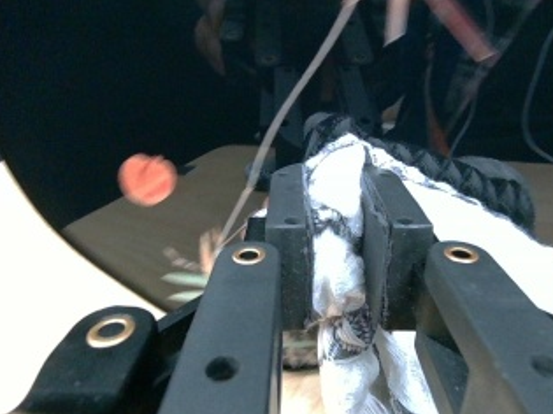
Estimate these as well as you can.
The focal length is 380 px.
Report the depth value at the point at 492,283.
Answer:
I'd estimate 6.2 centimetres.
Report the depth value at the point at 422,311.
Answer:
I'd estimate 7.8 centimetres.
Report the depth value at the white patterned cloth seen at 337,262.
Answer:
I'd estimate 9.5 centimetres.
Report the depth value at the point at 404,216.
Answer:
I'd estimate 8.0 centimetres.
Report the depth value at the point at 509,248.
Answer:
I'd estimate 9.2 centimetres.
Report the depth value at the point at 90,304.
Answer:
I'd estimate 23.6 centimetres.
